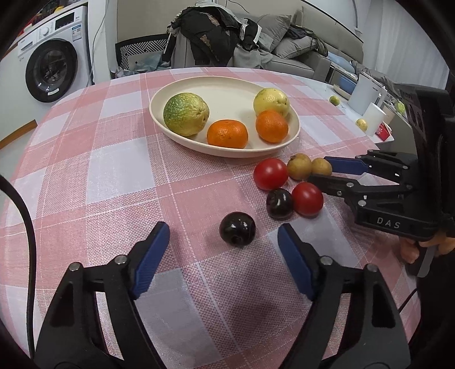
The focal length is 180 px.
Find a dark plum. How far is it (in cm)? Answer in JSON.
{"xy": [237, 228], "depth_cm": 11.2}
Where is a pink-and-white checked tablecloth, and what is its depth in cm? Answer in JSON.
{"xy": [119, 170], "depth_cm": 15.1}
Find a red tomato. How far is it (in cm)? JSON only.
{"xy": [306, 198], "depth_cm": 13.2}
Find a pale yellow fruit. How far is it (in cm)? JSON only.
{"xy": [271, 101], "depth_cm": 19.2}
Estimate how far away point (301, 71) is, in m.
1.16
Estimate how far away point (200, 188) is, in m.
0.15
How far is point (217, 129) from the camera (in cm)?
15.4
